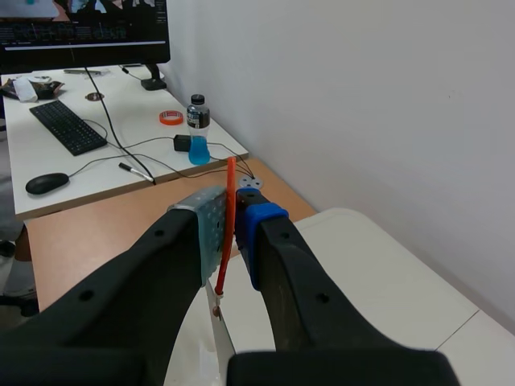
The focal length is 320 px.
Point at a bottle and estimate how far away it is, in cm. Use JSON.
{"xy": [199, 120], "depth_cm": 92.6}
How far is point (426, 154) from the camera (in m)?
0.596
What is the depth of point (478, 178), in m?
0.531
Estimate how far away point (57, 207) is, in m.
0.821
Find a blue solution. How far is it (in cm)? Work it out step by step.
Location: (199, 152)
Edge pixels: (199, 136), (199, 164)
Span in the image = 164 - 136 = 28 px
True span ≈ 9.2 cm
Distance from the camera = focal length * true span / span in the image = 320 * 9.2 / 28 = 105.1 cm
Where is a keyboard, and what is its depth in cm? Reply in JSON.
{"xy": [72, 132], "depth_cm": 105.9}
